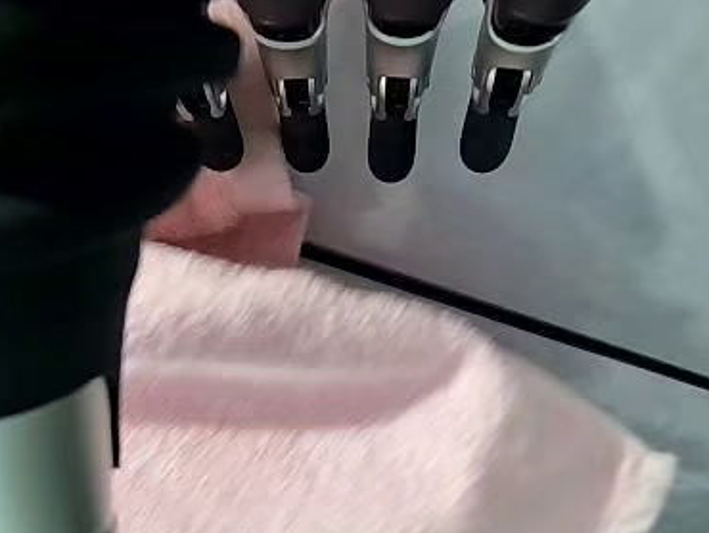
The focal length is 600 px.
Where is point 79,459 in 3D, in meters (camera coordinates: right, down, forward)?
(-0.030, 0.021, 0.064)

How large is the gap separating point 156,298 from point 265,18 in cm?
8.7

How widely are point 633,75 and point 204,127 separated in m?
0.201

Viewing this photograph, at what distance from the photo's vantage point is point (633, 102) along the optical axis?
0.279m

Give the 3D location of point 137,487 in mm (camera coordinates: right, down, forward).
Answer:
(-69, 71, 188)

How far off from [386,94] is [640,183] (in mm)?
191

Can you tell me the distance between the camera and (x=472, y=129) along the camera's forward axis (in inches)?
7.00

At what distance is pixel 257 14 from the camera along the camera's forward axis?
13.4 centimetres

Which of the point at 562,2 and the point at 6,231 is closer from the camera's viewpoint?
the point at 6,231

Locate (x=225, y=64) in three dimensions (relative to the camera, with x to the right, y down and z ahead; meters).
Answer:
(-0.013, -0.021, 0.064)

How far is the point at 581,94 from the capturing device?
27.5 centimetres

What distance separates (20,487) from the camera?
61 millimetres

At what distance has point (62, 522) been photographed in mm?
65

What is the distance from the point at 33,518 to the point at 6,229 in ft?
0.111

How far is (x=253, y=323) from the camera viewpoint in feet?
0.593

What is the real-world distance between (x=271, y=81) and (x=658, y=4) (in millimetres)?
176

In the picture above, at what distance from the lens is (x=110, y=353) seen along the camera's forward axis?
64 millimetres

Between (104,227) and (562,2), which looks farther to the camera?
(562,2)

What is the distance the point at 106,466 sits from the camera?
0.231ft

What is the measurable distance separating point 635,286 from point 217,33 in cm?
34.6
